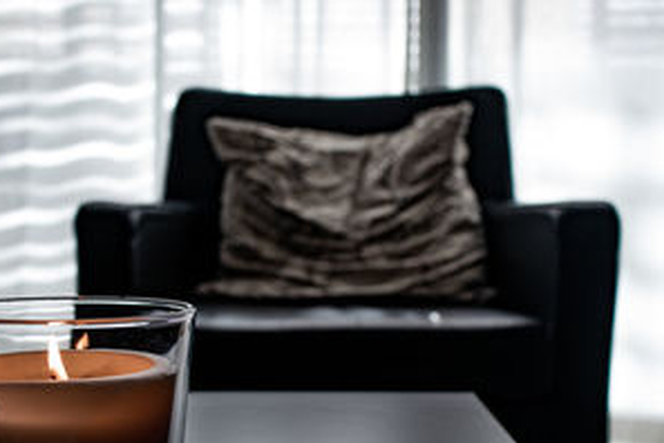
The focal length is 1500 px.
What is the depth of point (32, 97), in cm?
301.6
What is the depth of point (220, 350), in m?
1.940
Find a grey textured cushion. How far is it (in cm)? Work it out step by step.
Location: (349, 211)
Endpoints: (222, 209), (479, 213)
Size in the image = √((479 − 222)² + (213 − 209)²) = 257 px
Real size ≈ 40.6 cm
Distance from the camera = focal length × real size ÷ size in the image = 1500 × 40.6 ÷ 257 = 237.0 cm
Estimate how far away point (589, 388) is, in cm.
202.8
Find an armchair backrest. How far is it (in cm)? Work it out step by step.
Location: (318, 115)
Endpoints: (171, 159), (506, 119)
Size in the image = √((506 − 171)² + (159 − 119)²) = 337 px
Real size ≈ 58.7 cm
Distance from the camera = focal length × real size ÷ size in the image = 1500 × 58.7 ÷ 337 = 261.3 cm
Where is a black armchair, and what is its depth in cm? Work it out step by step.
Location: (390, 338)
Endpoints: (86, 204), (609, 356)
Size in the image = √((609 − 86)² + (356 − 204)²) = 545 px
Real size ≈ 73.5 cm
Distance from the camera = focal length × real size ÷ size in the image = 1500 × 73.5 ÷ 545 = 202.3 cm
